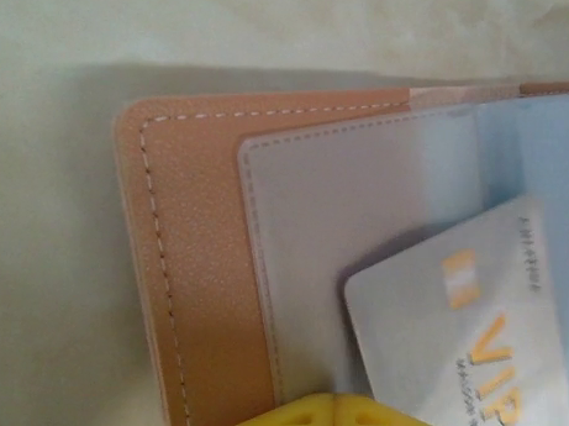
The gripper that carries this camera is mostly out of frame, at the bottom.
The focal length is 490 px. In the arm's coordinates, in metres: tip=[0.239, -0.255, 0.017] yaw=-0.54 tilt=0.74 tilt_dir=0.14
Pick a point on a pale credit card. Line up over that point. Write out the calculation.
Pale credit card: at (485, 337)
Spot straight below the gripper: (317, 411)
Gap right in the image ≈ 0.033 m
Gap up in the image ≈ 0.014 m
Image right, in the arm's axes = (cos(yaw), sin(yaw)) = (cos(-0.54), sin(-0.54)) = (0.858, -0.514)
Image up, in the arm's axes = (-sin(yaw), cos(yaw)) = (0.514, 0.858)
Move = gap right × image right + gap up × image up = 0.033 × (0.858, -0.514) + 0.014 × (0.514, 0.858) = (0.036, -0.005) m
Goal = tip + move = (0.239, -0.255) + (0.036, -0.005) = (0.275, -0.260) m
Distance to move = √(0.036² + (-0.005)²) = 0.036 m
Lined up to begin with (within 0.02 m)? 0.036 ≥ 0.02, so no
